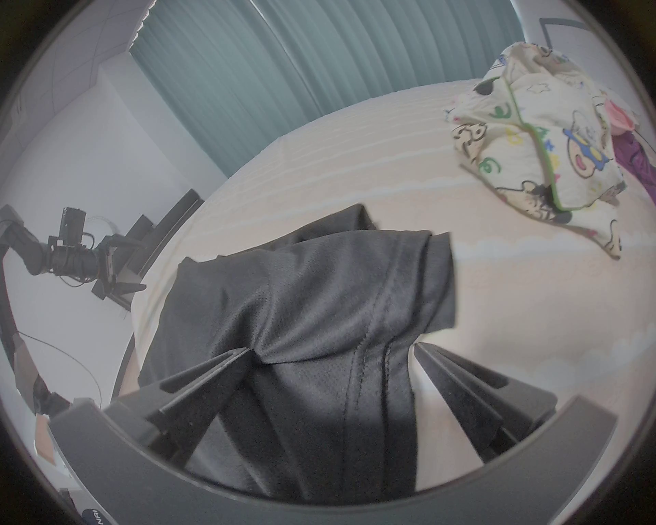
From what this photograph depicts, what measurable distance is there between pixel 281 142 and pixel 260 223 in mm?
871

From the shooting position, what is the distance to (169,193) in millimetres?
1726

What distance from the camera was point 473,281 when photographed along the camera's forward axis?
80 millimetres

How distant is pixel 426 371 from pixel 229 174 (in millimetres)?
2677

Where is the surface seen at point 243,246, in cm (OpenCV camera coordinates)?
(-11.2, -2.3, 22.4)

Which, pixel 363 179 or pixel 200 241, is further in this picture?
pixel 200 241

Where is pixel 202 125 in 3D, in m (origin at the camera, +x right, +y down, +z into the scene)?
(-1.443, -1.575, 1.445)

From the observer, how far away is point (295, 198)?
0.793ft

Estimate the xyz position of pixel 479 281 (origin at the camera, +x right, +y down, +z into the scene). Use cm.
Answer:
(8.3, 1.0, 7.8)

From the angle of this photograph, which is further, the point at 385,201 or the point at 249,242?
the point at 249,242

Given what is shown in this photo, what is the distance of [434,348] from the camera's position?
6.8cm

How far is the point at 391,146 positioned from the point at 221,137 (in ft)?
7.39

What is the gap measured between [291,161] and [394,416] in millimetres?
477

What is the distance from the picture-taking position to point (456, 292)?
82 mm

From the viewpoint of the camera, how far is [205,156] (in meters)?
1.78

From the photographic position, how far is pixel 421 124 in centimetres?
23.6

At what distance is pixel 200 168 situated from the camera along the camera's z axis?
1766 mm

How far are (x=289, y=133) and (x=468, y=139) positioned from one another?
1.27 meters

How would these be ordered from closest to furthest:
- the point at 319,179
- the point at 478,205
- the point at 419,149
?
the point at 478,205, the point at 419,149, the point at 319,179

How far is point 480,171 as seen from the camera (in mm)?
104

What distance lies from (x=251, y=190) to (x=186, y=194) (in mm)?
2107

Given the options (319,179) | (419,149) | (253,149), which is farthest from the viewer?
(253,149)

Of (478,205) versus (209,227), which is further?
(209,227)
